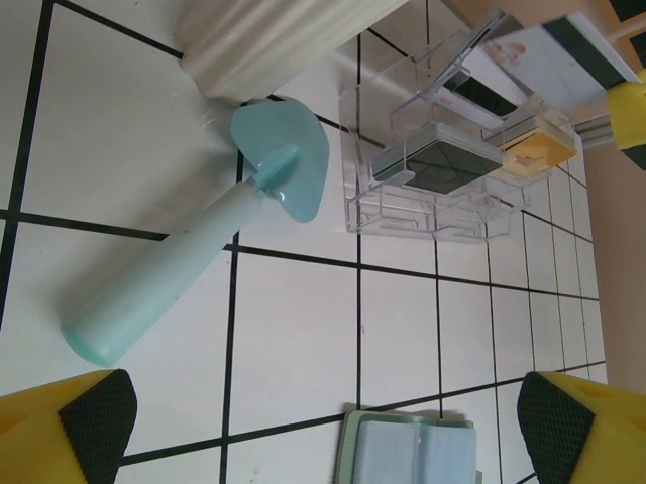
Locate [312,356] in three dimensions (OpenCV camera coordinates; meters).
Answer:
(-0.005, 0.069, 0.247)

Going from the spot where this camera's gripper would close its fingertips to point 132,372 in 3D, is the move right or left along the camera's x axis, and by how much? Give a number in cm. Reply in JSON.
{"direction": "left", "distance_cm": 8.6}

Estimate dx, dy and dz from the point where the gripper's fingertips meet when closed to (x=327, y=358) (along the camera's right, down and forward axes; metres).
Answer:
(0.003, 0.039, 0.161)

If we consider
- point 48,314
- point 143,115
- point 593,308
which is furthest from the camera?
point 593,308

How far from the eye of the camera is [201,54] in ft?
0.65

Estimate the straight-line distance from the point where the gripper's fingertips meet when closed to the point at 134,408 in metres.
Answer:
0.05

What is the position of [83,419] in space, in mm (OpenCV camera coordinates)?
(-46, 34, 76)

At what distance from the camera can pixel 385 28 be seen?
347mm

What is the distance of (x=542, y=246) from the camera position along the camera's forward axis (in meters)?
0.53

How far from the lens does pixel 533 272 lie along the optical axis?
496 millimetres

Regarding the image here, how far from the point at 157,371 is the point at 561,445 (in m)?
0.17

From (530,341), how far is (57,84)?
1.641 ft

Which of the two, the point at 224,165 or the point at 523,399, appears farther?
the point at 224,165

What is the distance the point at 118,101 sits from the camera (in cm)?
18.9

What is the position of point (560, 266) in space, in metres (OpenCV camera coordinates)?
(0.343, 0.032, 0.566)

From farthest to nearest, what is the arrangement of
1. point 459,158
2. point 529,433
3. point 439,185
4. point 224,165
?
point 439,185 → point 459,158 → point 224,165 → point 529,433

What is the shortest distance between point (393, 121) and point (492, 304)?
0.712ft

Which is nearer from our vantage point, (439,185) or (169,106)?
(169,106)

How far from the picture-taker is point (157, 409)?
18.3 cm

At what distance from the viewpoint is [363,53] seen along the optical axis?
0.32 metres

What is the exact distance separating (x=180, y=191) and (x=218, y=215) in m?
0.03

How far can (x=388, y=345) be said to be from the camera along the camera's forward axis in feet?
0.97

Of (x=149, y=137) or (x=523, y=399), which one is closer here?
(x=523, y=399)

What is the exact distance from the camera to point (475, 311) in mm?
388

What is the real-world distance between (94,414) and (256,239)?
0.513 ft

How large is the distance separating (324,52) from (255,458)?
20.8cm

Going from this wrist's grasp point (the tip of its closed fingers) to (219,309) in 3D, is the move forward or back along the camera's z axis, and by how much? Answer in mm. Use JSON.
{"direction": "forward", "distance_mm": 116}
